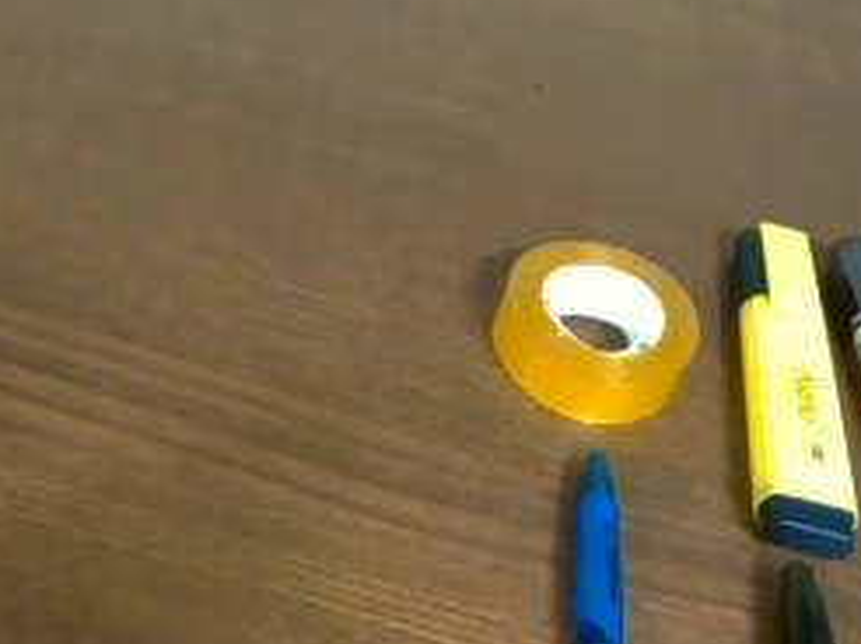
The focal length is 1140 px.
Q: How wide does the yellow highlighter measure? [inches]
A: 1.0 inches
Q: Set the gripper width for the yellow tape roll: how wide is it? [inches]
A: 2.1 inches
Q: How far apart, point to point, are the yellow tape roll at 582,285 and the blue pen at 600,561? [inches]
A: 3.5 inches
